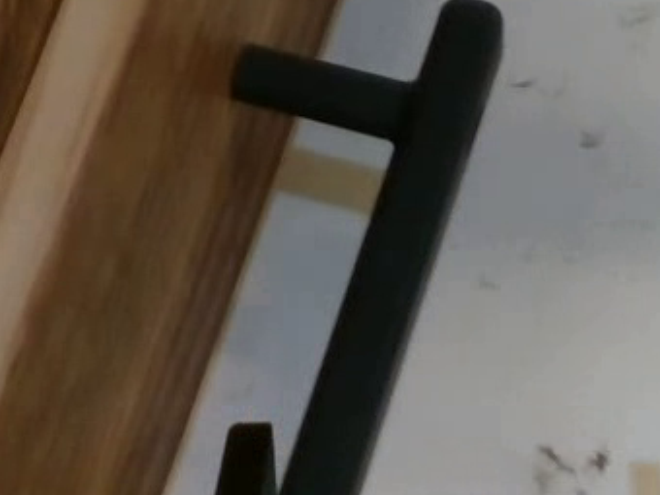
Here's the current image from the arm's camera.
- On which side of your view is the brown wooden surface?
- The brown wooden surface is on the left.
- What distance separates the black bar handle at (404, 230) from the camera? [centimetres]
- 24.6 cm.
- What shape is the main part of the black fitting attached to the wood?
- A long, straight bar
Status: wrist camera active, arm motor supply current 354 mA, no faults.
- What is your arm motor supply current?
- 354 mA
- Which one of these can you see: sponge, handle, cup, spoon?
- Handle
